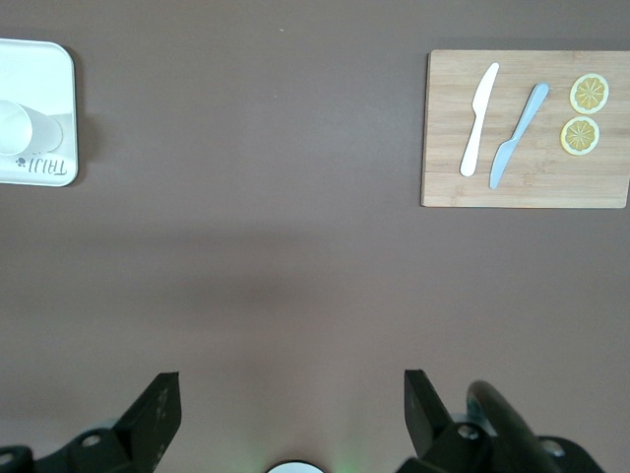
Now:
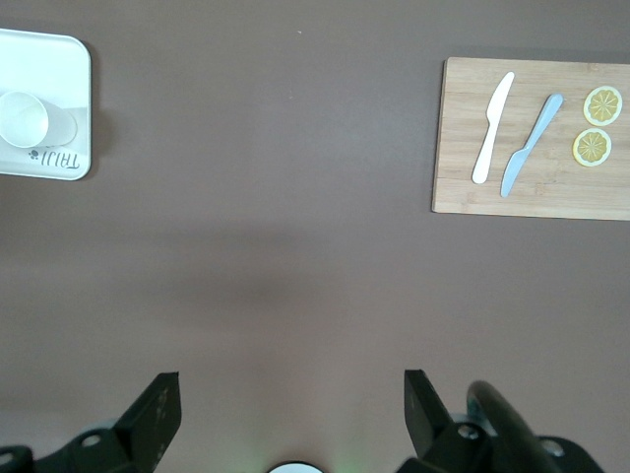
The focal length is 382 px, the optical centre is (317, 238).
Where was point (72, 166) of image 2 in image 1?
[59, 172]
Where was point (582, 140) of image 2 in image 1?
[569, 129]
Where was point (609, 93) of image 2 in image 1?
[595, 80]
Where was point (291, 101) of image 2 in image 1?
[276, 100]
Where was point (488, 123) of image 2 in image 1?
[474, 115]
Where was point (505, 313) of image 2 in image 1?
[498, 305]
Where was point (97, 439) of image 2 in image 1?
on the gripper
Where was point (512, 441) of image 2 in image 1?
on the gripper
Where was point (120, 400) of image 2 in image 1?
[117, 404]
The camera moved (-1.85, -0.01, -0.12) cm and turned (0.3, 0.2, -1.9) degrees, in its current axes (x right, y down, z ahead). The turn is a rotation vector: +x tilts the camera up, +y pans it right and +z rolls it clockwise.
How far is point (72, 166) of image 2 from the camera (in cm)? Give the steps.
Same point in image 1: (59, 172)
Lens distortion: small
Corrected for the turn = (59, 172) rotated by (-0.3, -0.2, 1.9) degrees = (60, 165)
Disparity in x = 60 - 72 = -12 px
Pixels from centre = 60 - 317 = -257 px
Depth = (focal length * move right - pixels from centre * move ahead) / disparity = (382 * (-1.85) - (-257) * (-0.12)) / (-12) = (-706.7 - 30.84) / (-12) = -737.54 / (-12) = 61.5 cm
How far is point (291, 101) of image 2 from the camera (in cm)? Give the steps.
Same point in image 1: (276, 100)
Lens distortion: small
Corrected for the turn = (276, 100) rotated by (-0.3, -0.2, 1.9) degrees = (279, 101)
Disparity in x = 279 - 291 = -12 px
Pixels from centre = 279 - 317 = -38 px
Depth = (focal length * move right - pixels from centre * move ahead) / disparity = (382 * (-1.85) - (-38) * (-0.12)) / (-12) = (-706.7 - 4.56) / (-12) = -711.26 / (-12) = 59.3 cm
